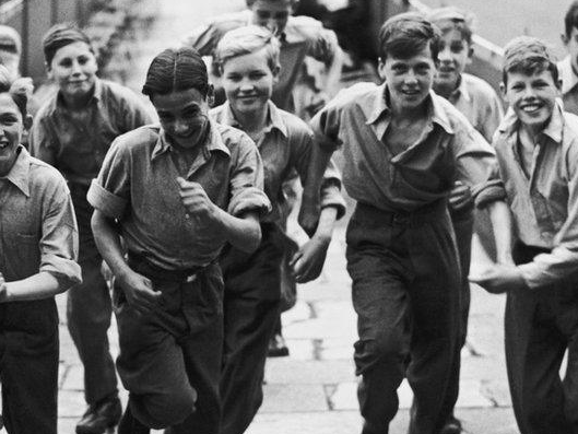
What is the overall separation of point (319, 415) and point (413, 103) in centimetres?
225

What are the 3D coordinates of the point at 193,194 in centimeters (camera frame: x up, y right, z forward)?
(8, -33, 556)

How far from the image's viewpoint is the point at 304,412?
26.6ft

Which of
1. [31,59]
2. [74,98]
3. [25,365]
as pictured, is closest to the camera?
[25,365]

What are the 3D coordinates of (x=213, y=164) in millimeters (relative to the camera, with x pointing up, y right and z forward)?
(196, -281, 5917)

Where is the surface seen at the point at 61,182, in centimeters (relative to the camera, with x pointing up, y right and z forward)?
(13, -84, 588)

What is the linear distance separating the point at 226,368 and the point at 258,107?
1.10 meters

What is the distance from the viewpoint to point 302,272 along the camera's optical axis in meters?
6.40

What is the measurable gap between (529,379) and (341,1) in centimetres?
1149

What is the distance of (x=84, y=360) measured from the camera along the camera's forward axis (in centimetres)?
765

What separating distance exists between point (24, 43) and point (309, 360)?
26.6ft

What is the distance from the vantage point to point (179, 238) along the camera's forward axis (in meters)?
5.92

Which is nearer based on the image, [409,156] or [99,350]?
[409,156]

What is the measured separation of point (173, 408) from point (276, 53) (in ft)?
5.37

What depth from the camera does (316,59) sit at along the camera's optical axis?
29.9 feet

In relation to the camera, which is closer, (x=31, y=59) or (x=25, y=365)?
(x=25, y=365)

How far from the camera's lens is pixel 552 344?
6.26 metres

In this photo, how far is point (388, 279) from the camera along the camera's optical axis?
21.4ft

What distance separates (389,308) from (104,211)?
1286 mm

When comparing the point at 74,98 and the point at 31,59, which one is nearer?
the point at 74,98

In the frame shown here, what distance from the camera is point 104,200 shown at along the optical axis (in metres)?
5.93

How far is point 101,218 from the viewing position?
19.6 ft

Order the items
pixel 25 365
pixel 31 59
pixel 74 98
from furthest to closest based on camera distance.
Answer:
pixel 31 59 > pixel 74 98 > pixel 25 365
